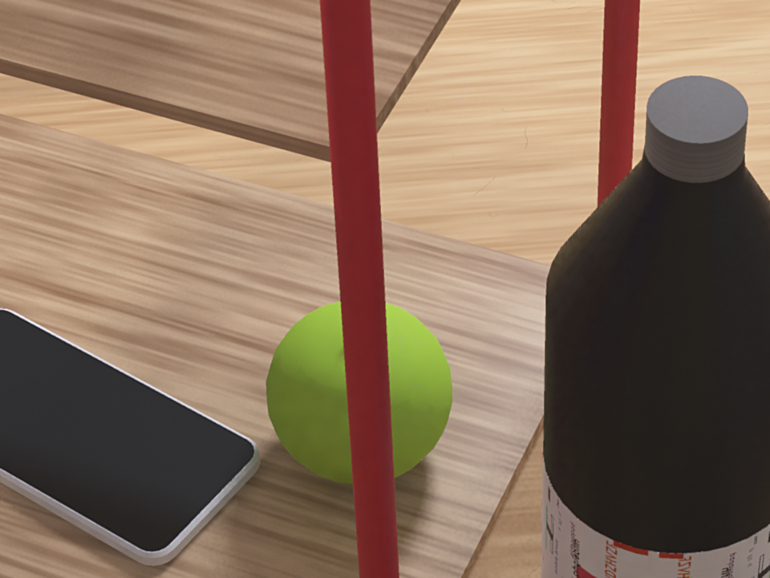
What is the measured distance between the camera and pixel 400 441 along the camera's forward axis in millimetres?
1000

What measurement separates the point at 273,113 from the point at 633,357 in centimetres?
13.3

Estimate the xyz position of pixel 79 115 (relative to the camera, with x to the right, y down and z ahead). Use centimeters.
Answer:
(-14.8, -8.4, 121.6)

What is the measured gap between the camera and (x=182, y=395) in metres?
1.078

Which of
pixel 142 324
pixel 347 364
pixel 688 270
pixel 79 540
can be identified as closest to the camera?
pixel 688 270

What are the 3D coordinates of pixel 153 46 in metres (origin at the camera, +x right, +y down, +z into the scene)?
(-0.072, -0.076, 0.783)

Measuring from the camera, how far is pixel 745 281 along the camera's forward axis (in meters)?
0.759

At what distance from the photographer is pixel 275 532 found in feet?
3.359

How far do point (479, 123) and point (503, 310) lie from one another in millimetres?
131

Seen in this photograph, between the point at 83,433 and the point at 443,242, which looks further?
the point at 443,242

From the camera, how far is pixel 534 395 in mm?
1071

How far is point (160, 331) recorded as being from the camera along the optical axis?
1.105 meters

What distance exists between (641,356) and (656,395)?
13 mm

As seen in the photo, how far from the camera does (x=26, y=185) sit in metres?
1.173

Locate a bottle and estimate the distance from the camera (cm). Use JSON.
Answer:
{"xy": [663, 360], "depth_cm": 76.4}

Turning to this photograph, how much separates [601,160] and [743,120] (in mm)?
322

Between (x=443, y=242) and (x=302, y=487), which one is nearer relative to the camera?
(x=302, y=487)

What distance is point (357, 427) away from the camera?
0.826 metres
